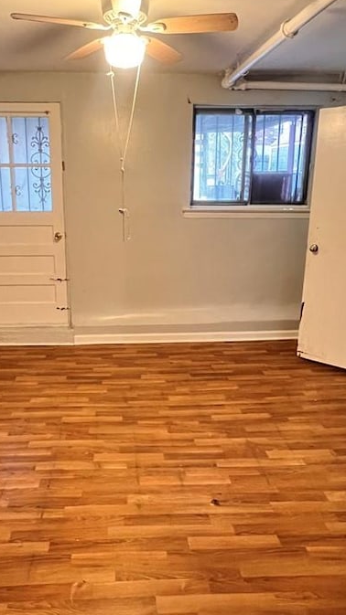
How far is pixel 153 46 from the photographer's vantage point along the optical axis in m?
1.89

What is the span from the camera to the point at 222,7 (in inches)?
78.5

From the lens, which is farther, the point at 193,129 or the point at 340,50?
the point at 193,129

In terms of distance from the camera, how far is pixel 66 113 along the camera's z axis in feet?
10.6

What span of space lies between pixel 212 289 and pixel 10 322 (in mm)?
1952

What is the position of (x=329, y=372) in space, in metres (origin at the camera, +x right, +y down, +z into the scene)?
(1.23, 0.49, 3.41)

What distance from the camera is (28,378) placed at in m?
3.07

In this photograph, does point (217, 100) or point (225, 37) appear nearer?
point (225, 37)

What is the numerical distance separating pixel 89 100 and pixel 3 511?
3040mm

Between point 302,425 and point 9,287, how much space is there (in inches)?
105

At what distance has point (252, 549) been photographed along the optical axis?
180 cm

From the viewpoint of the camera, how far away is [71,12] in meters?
1.95

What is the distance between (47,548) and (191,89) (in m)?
3.39

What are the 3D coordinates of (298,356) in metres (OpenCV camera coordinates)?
(1.07, 0.40, 3.63)

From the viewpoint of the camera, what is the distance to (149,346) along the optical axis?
3.76 meters

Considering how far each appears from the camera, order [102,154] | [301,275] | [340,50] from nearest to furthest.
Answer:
[340,50] → [102,154] → [301,275]

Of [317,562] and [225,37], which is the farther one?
[225,37]

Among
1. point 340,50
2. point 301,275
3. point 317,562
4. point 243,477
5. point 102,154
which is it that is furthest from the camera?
point 301,275

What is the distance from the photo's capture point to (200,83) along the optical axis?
3323 millimetres

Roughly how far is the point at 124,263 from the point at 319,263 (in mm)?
1673

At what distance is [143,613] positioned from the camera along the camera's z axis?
1507 millimetres

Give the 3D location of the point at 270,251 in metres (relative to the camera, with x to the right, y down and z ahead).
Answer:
(0.90, -0.55, 3.85)

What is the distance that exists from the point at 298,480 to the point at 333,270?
1736 millimetres
